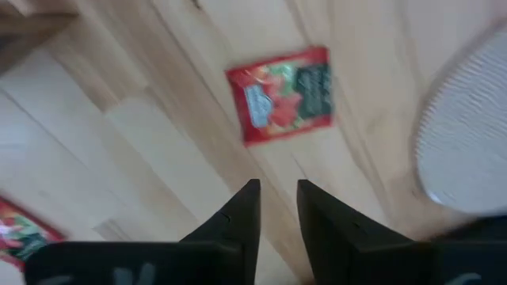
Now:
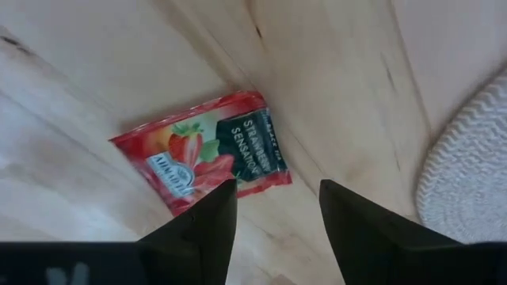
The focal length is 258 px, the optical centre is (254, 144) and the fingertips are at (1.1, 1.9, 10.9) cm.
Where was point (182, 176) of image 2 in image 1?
[264, 106]
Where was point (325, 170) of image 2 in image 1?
[354, 118]
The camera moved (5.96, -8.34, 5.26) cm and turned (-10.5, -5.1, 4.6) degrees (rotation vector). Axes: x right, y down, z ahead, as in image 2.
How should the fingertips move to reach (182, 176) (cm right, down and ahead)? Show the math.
In image 1: (264, 106)
Lens distortion: small
Without the rotation = (264, 106) rotated by (10.5, 5.1, -4.6) degrees = (283, 54)
Shift in y = 54 - 176 = -122 px
Pixels from centre = 54 - 144 = -90 px
Depth = (focal length * move down - pixels from centre * move ahead) / shift = (258 * (-8.34) - (-90) * 5.26) / (-122) = (-2151.72 - (-473.4)) / (-122) = -1678.32 / (-122) = 13.8 cm
Right of the camera = (x - centre x) * depth / focal length = (182 - 254) * 13.8 / 258 = -3.9 cm
Down from the camera = (y - centre y) * depth / focal length = (176 - 144) * 13.8 / 258 = 1.7 cm
Offset = (right, down, depth) - fingertips = (-3.9, 1.7, 13.8) - (1.1, 1.9, 10.9) = (-5.0, -0.2, 2.9) cm
Is that point where the fingertips would close? no
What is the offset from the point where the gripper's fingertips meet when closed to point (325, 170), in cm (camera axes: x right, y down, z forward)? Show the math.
In image 1: (354, 118)
Lens distortion: small
Without the rotation = (354, 118) rotated by (10.5, 5.1, -4.6) degrees = (382, 57)
Shift in y = 57 - 170 = -113 px
Pixels from centre = 57 - 144 = -87 px
Depth = (focal length * move down - pixels from centre * move ahead) / shift = (258 * (-8.34) - (-87) * 5.26) / (-113) = (-2151.72 - (-457.62)) / (-113) = -1694.1 / (-113) = 15.0 cm
Right of the camera = (x - centre x) * depth / focal length = (325 - 254) * 15.0 / 258 = 4.1 cm
Down from the camera = (y - centre y) * depth / focal length = (170 - 144) * 15.0 / 258 = 1.5 cm
Offset = (right, down, depth) - fingertips = (4.1, 1.5, 15.0) - (1.1, 1.9, 10.9) = (3.0, -0.4, 4.1) cm
Is that point where the fingertips would close? no
